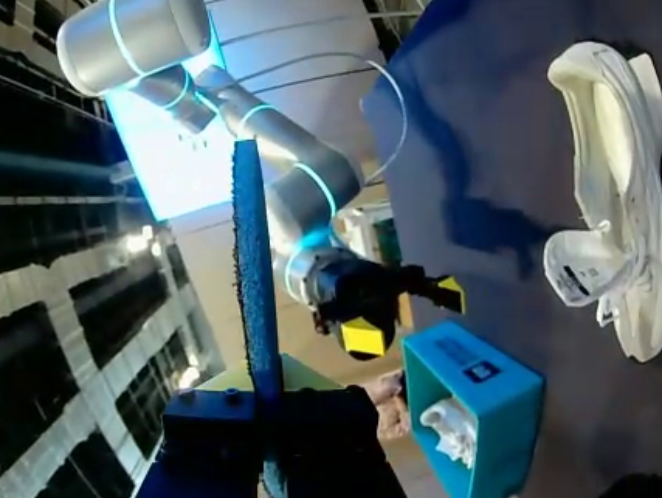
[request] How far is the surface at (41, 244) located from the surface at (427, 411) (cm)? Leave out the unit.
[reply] 509.7
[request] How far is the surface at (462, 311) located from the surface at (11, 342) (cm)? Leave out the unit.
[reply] 457.8
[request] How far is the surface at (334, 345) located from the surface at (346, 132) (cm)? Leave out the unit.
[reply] 169.0
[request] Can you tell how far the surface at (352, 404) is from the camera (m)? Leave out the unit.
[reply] 0.083
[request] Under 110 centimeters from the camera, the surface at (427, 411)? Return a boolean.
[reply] true
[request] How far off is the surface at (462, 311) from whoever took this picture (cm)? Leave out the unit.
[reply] 28.0
